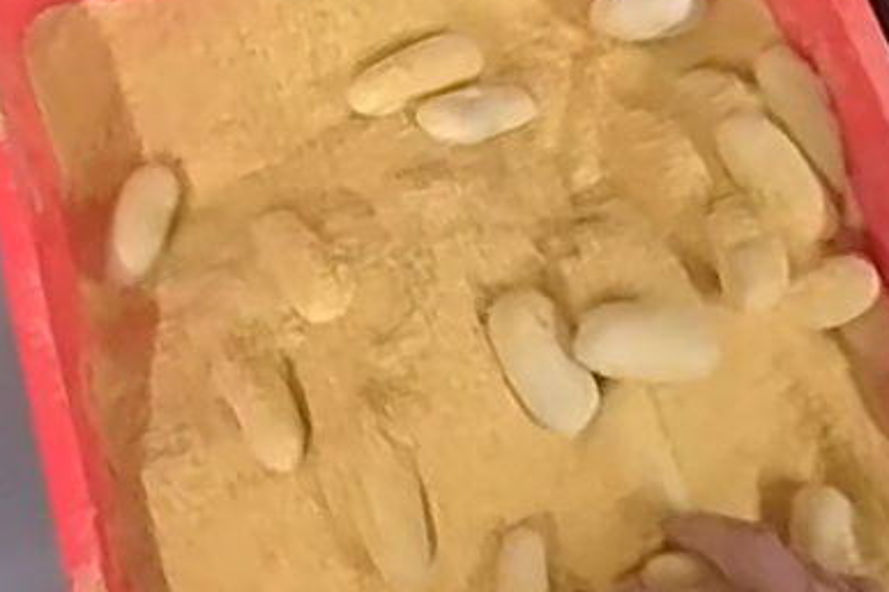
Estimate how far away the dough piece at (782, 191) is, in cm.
63.1
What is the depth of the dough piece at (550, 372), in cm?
56.5
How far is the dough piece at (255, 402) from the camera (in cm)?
59.1
